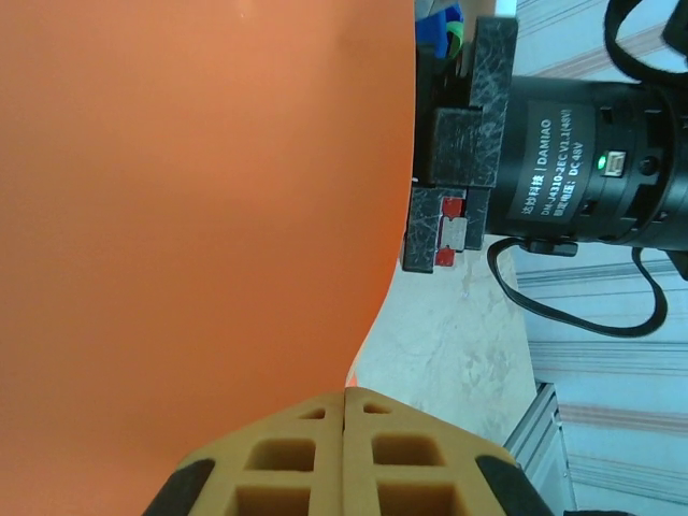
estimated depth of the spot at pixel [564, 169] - 13 cm
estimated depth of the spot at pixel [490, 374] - 50 cm
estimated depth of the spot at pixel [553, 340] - 67 cm
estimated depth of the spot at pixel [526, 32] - 62 cm
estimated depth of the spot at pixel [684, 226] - 13 cm
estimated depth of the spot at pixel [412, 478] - 6 cm
